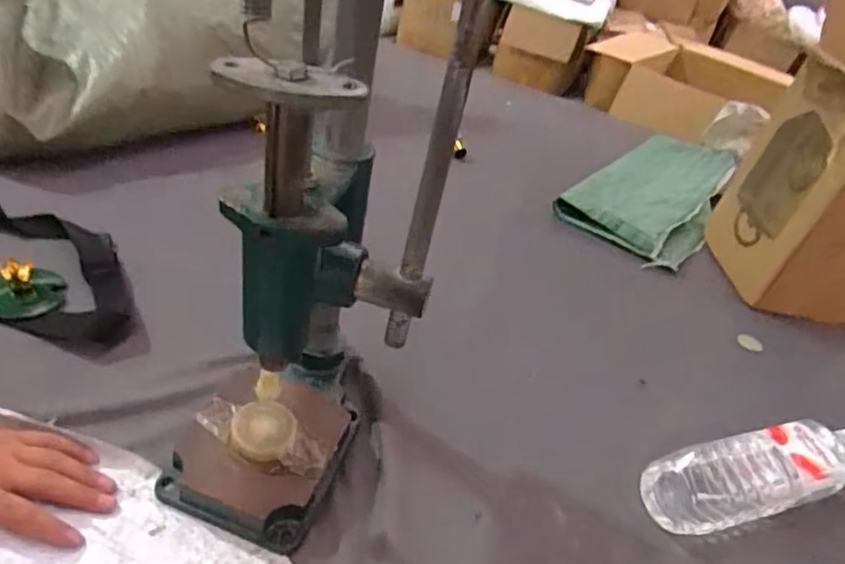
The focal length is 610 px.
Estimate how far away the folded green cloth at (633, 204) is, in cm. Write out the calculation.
Edge pixels: (562, 192), (698, 250)
True size ≈ 22.0 cm
Apparent size = √((698 - 562)² + (250 - 192)²) = 148 px
Distance from the camera = focal length · true size / apparent size = 610 · 22.0 / 148 = 90.7 cm
